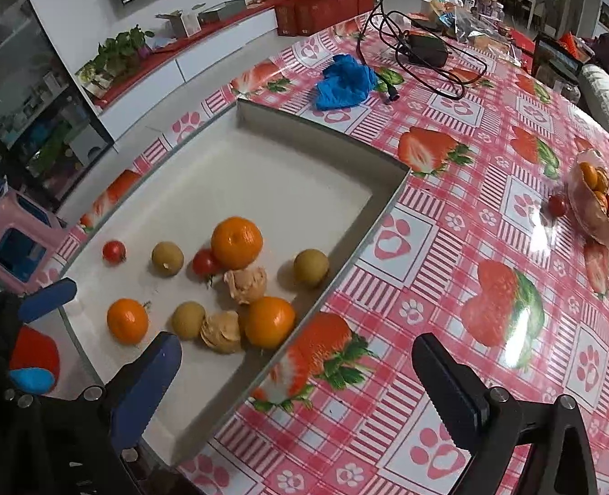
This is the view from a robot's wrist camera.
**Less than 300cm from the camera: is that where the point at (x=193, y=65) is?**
yep

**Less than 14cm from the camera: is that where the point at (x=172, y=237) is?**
nope

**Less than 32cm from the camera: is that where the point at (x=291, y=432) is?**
yep

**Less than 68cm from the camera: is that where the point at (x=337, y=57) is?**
yep

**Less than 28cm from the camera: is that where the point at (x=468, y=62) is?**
nope

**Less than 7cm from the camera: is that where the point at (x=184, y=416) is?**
nope

